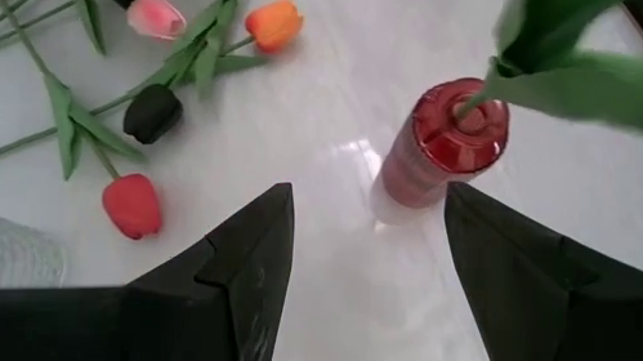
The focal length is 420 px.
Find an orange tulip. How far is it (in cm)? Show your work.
Position in the image: (276, 19)
Endpoints: (254, 38), (296, 11)
Size in the image = √((296 − 254)² + (38 − 11)²) = 50 px
Real size ≈ 4.0 cm
Depth = focal length × real size ÷ size in the image = 420 × 4.0 ÷ 50 = 33.6 cm
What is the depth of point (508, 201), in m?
0.31
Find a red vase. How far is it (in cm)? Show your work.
Position in the image: (445, 148)
Endpoints: (411, 113), (474, 176)
Size in the image = √((474 − 411)² + (176 − 113)²) = 89 px
Real size ≈ 4.5 cm
Depth = focal length × real size ÷ size in the image = 420 × 4.5 ÷ 89 = 21.2 cm
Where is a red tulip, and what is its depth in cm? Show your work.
Position in the image: (129, 195)
Endpoints: (123, 177), (141, 237)
Size in the image = √((141 − 123)² + (237 − 177)²) = 63 px
Real size ≈ 4.2 cm
Depth = focal length × real size ÷ size in the image = 420 × 4.2 ÷ 63 = 28.0 cm
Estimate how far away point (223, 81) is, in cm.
34.1
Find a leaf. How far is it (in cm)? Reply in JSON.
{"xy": [86, 4], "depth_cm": 34.9}
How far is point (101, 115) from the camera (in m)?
0.33
